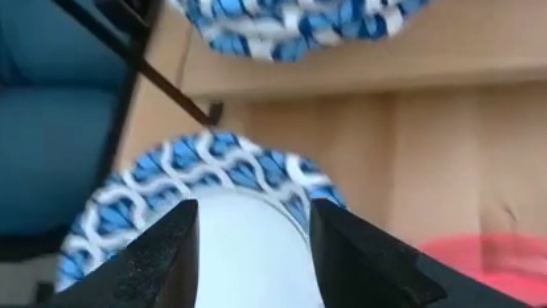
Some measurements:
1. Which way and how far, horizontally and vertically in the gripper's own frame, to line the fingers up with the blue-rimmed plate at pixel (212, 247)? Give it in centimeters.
Left 1.4 centimeters and down 10.1 centimeters
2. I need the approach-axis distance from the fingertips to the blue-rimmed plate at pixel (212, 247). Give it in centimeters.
Approximately 13.2 centimeters
